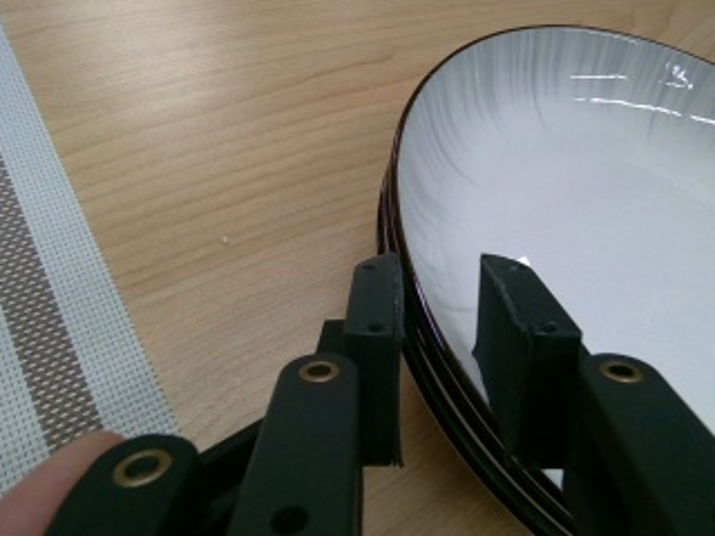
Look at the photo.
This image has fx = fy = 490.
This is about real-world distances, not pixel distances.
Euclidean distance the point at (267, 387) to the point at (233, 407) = 10 mm
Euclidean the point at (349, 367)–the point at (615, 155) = 167 mm
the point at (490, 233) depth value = 158 mm
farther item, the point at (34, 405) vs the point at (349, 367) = The point at (34, 405)
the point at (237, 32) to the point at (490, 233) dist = 142 mm
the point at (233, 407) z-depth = 129 mm
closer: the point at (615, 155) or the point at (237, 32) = The point at (615, 155)
